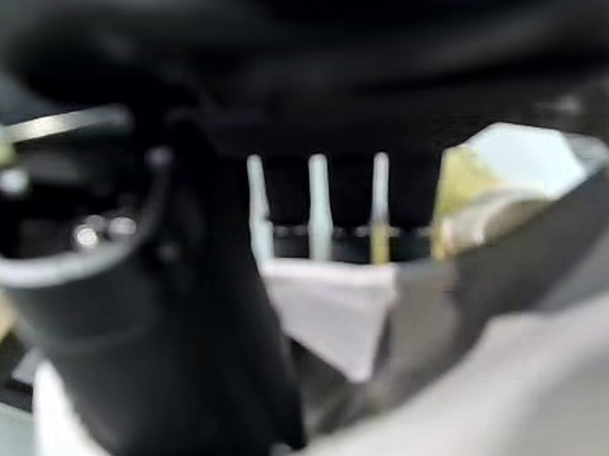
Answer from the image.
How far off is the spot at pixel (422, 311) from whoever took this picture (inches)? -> 4
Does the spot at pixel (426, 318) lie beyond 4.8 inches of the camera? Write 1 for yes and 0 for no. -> 0
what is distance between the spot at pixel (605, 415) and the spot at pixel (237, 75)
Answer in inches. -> 3
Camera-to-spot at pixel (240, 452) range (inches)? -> 3
